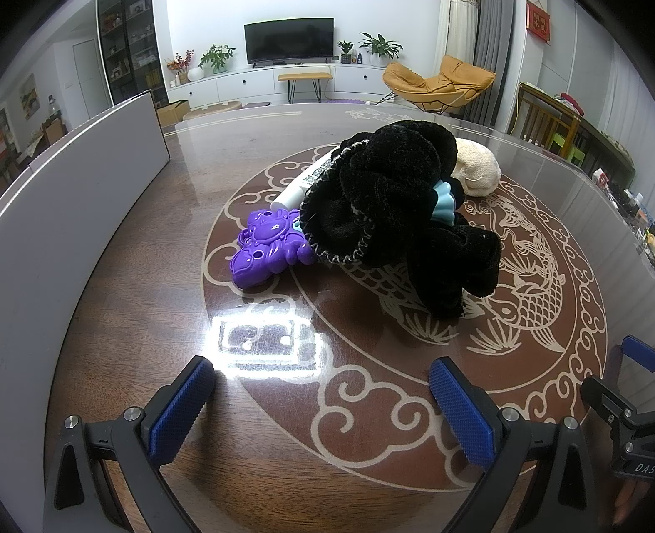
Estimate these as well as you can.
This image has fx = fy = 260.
Roughly how far is the point at (357,306) from the point at (488,156) in the actual scene?
A. 28.7 in
B. 14.9 in
C. 7.8 in
C
Is the point at (129,276) less than 3 in away from where the picture was taken?
A. Yes
B. No
B
Looking at this photo, is the point at (130,275) or the point at (488,156) farther from where the picture was taken?
A. the point at (488,156)
B. the point at (130,275)
A
How far are the point at (187,405) and the point at (129,276) from each other?
A. 4.3 in
B. 6.4 in
A
How far does the camera sit from the point at (187,405)?
A. 1.3 in
B. 0.3 in
C. 2.7 in
D. 0.6 in
C
